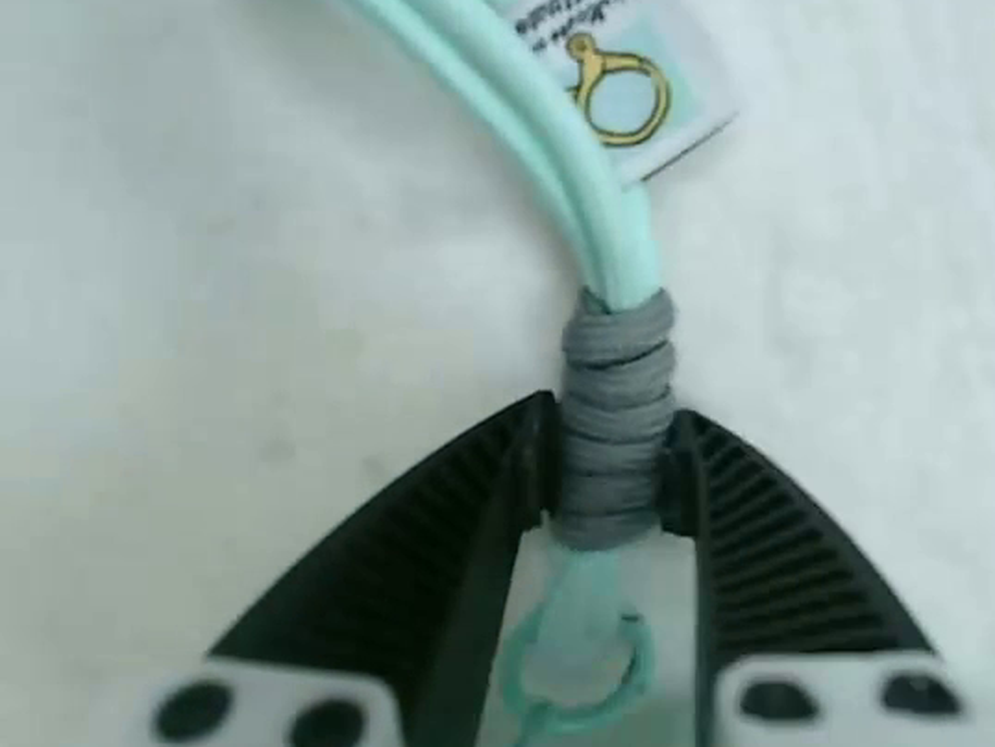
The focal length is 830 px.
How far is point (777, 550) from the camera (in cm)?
10.0
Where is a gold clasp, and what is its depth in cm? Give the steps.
Pixel: (620, 80)
Endpoints: (585, 34), (650, 135)
Apparent span = sqrt((650 - 585)**2 + (135 - 34)**2) = 120 px
True span ~ 1.8 cm
Distance = focal length * true span / apparent span = 830 * 1.8 / 120 = 12.4 cm
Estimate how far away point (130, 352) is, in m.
0.14
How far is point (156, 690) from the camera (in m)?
0.08
